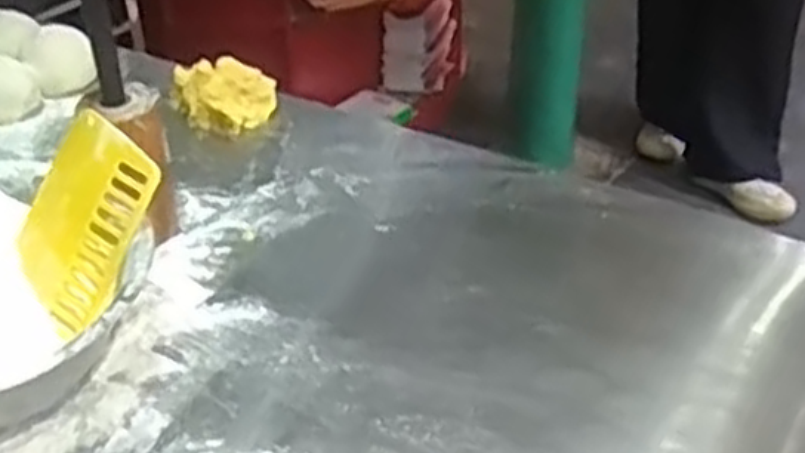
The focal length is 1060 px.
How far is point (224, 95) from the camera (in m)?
0.984
